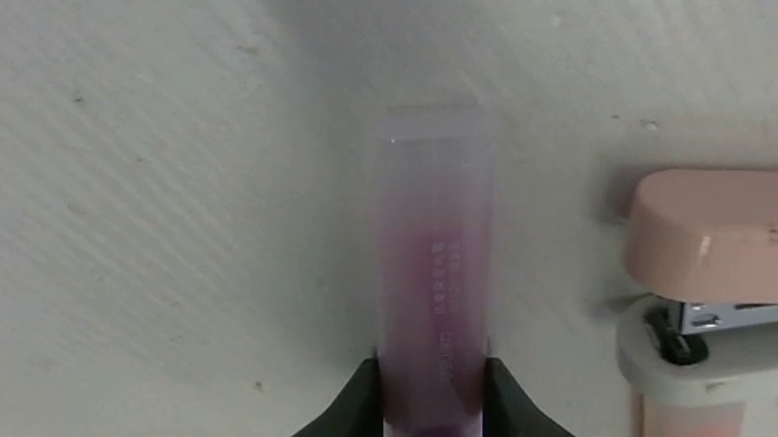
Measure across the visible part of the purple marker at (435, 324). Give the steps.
Real size ≈ 2.2 cm
Endpoints: (379, 324), (486, 324)
Apparent size = 486 − 379 = 107 px
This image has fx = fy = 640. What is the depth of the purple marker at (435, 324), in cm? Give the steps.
Distance from the camera = focal length × real size ÷ apparent size = 640 × 2.2 ÷ 107 = 13.2 cm
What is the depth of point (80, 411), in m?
0.16
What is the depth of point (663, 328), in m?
0.13
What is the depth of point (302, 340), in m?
0.14
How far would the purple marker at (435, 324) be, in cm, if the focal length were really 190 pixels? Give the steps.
Distance from the camera = focal length × real size ÷ apparent size = 190 × 2.2 ÷ 107 = 3.9 cm
